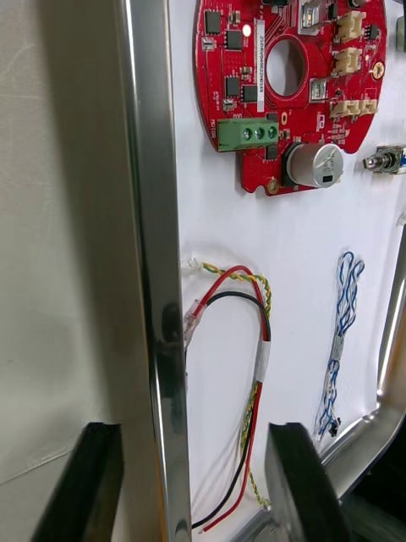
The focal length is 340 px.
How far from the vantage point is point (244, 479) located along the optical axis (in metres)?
0.22

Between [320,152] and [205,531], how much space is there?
0.23m

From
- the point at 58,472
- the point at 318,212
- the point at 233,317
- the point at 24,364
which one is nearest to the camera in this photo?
the point at 24,364

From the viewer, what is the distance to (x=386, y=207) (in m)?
0.24

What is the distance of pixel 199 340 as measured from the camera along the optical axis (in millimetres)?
155

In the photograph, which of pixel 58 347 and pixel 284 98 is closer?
pixel 58 347

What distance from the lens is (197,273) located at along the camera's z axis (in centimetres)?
14.1

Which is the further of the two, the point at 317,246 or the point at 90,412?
the point at 317,246

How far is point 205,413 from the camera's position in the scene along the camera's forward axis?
0.17 meters

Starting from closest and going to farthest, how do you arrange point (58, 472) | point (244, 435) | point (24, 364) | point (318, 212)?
point (24, 364) → point (58, 472) → point (318, 212) → point (244, 435)

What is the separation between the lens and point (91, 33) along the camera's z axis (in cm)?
9.0

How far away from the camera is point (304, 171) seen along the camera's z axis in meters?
0.14

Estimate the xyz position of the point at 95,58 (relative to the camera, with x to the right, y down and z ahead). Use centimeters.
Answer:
(-2.8, -6.0, 9.3)

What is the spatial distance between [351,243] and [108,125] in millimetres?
180

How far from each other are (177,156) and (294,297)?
11.6 centimetres

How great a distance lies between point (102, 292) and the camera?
116 mm

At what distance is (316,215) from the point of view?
0.610 feet

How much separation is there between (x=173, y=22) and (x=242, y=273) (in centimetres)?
10.1

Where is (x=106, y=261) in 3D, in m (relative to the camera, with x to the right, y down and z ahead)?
(-0.030, -0.003, 0.113)

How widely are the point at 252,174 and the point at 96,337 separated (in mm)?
89

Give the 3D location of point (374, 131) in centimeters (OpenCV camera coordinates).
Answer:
(10.8, -8.4, 19.9)

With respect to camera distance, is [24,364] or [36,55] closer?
[36,55]

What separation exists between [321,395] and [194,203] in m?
0.21
